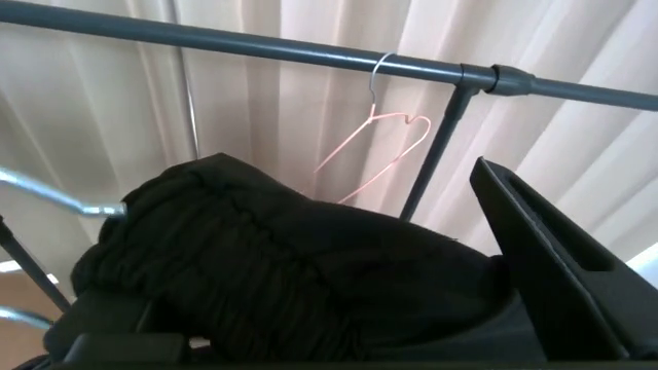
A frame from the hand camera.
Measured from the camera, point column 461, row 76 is 15 inches away.
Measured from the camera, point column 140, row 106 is 27 inches away.
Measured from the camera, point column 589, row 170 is 33 inches away.
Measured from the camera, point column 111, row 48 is 23 inches away.
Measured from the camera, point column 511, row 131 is 31 inches away.
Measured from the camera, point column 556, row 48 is 24 inches away.
